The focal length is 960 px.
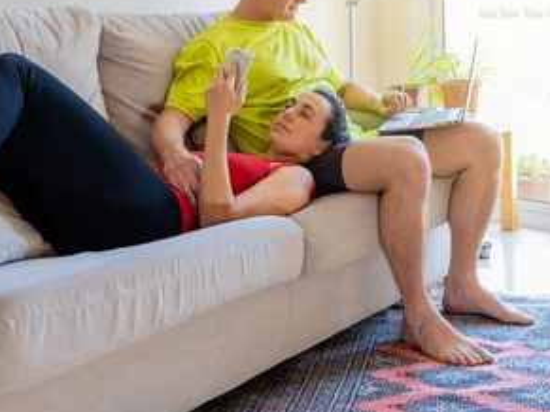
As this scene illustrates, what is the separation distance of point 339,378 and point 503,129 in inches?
92.6

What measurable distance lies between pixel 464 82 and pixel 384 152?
61.0 inches

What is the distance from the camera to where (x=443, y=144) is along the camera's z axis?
106 inches

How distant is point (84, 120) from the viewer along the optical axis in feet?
6.31

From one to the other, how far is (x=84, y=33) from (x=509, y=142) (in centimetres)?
207

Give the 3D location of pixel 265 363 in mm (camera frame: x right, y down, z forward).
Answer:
(-21, 358, 2186)

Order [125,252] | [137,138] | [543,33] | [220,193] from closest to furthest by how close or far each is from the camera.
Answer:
1. [125,252]
2. [220,193]
3. [137,138]
4. [543,33]

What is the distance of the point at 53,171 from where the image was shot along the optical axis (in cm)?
188

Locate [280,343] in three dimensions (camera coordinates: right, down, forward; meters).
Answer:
(0.01, 0.32, 2.23)

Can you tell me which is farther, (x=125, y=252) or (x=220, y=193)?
(x=220, y=193)

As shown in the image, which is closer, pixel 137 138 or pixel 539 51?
pixel 137 138

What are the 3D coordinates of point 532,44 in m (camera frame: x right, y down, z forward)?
(1.16, -0.73, 4.26)

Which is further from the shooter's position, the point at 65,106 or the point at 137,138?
the point at 137,138

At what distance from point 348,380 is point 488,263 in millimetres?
1385

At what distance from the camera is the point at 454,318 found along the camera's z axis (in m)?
2.79

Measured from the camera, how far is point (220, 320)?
2015 mm

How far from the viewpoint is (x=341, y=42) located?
4.36m

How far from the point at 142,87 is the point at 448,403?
3.91 feet

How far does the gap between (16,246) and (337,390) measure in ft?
2.79

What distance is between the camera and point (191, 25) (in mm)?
2919

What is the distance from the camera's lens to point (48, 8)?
2.54 m

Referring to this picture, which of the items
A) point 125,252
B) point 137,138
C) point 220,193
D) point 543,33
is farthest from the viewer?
point 543,33

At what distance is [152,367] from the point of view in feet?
6.06
